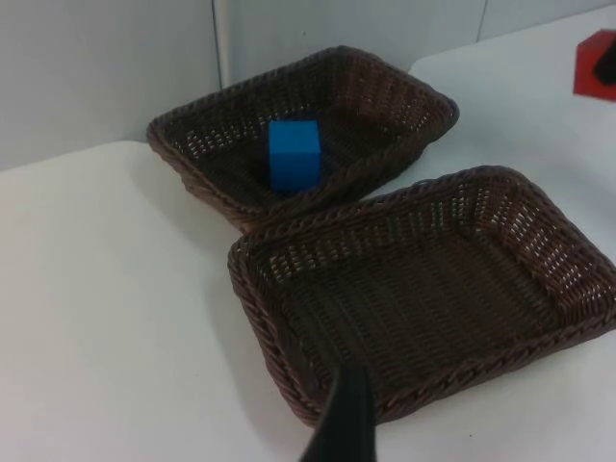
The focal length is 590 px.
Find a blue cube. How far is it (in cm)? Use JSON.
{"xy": [294, 140], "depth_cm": 57.8}
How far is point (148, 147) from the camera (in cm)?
67.5
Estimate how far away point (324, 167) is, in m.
0.637
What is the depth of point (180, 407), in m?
0.456
